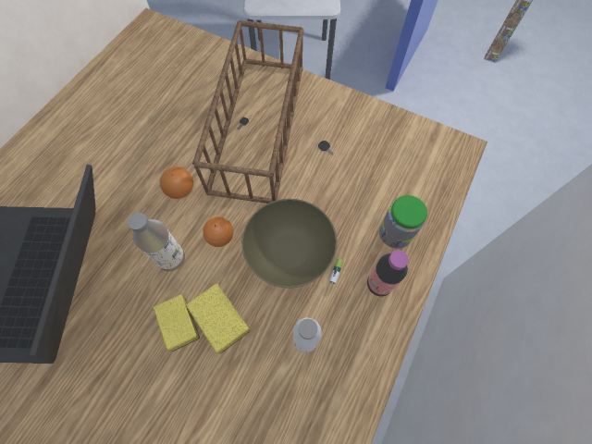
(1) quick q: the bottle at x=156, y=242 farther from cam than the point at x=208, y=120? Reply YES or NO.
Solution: NO
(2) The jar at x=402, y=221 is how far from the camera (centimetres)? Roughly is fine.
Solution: Estimated at 68 cm.
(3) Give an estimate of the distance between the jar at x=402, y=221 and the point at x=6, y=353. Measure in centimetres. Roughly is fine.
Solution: Roughly 76 cm.
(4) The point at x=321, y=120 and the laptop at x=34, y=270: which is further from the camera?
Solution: The point at x=321, y=120 is the farther one.
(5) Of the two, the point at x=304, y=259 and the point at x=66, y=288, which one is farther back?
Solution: The point at x=304, y=259 is farther.
